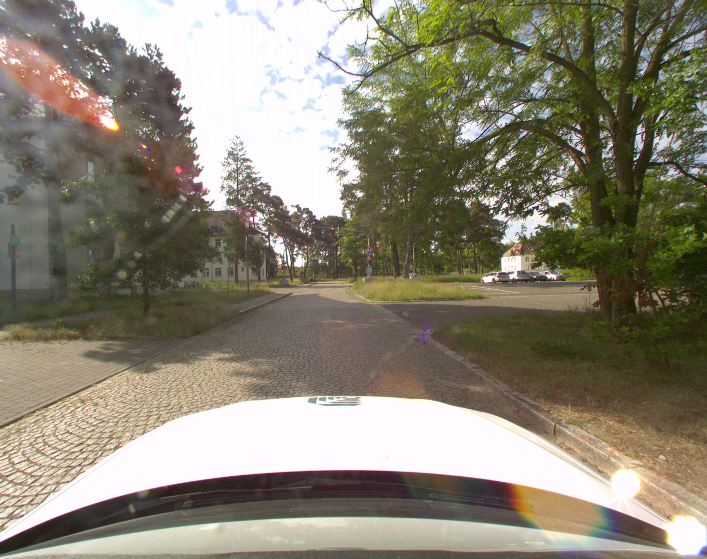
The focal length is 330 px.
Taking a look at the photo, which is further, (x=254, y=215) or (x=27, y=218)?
(x=254, y=215)

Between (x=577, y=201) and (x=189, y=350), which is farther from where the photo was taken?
(x=577, y=201)

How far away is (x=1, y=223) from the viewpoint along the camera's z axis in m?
19.9

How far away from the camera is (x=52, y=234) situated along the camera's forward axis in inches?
690

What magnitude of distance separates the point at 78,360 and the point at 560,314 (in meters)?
11.7

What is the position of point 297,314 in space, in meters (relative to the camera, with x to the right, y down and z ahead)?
(-2.24, 1.36, 12.66)

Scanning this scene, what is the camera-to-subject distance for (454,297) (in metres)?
19.3

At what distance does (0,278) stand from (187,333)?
71.0 feet

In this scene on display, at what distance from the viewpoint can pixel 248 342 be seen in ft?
25.1

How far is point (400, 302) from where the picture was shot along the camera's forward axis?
731 inches

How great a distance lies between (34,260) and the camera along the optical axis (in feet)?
65.8

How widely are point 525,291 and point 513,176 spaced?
21113mm

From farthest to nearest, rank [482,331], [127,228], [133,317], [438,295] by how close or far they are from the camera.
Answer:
1. [438,295]
2. [133,317]
3. [127,228]
4. [482,331]

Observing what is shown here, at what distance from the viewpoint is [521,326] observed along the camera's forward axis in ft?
25.7

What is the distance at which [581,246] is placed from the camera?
3.62 meters

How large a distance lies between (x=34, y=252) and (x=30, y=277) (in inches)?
64.9

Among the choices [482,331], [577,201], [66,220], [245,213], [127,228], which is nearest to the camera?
[482,331]

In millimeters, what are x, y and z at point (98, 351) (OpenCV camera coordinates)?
(-5890, 1628, 7137)

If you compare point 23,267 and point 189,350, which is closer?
point 189,350

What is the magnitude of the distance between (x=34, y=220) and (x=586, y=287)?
95.3ft

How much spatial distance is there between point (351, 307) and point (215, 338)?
791 cm

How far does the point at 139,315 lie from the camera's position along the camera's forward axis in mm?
11628

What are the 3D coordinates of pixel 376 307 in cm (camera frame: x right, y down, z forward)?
(109, 133, 1623)
